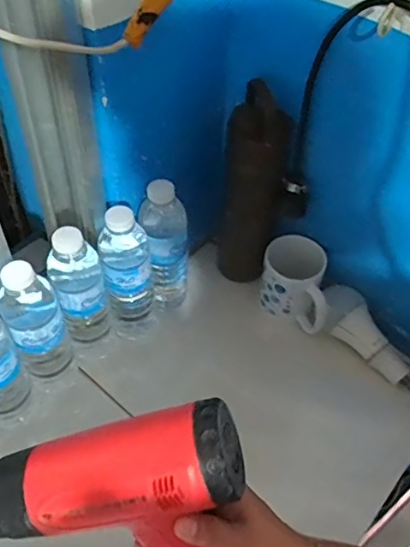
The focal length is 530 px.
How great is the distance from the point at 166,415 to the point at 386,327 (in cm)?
44.3

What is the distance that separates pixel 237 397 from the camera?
65.1cm

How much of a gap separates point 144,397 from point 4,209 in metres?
0.38

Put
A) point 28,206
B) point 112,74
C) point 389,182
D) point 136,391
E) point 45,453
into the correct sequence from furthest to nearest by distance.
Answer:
point 28,206 > point 136,391 > point 389,182 > point 112,74 > point 45,453

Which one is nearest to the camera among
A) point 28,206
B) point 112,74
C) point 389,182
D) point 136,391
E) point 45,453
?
point 45,453

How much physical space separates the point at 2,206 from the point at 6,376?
0.36 metres

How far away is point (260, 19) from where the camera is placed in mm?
575

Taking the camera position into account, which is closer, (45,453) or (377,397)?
(45,453)

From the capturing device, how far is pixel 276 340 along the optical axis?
2.310ft

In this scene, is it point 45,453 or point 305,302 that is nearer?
point 45,453

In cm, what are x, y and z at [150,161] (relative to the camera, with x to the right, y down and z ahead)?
(-6.5, -13.2, 62.0)

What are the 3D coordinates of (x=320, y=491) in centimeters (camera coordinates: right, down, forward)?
(12.9, 24.4, 59.7)

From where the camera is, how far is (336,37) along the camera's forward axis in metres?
0.53

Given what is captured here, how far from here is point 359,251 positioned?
674 millimetres

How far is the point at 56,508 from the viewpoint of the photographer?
0.37m

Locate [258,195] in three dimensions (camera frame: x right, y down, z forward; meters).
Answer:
(0.066, -0.097, 0.657)

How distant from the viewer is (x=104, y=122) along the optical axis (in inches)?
20.90

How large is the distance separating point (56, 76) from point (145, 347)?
0.36m

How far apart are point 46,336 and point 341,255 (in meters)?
0.38

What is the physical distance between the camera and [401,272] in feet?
2.14

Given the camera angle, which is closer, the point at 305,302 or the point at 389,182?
the point at 389,182

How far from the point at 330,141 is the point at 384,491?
15.71 inches

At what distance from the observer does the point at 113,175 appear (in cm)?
58.7
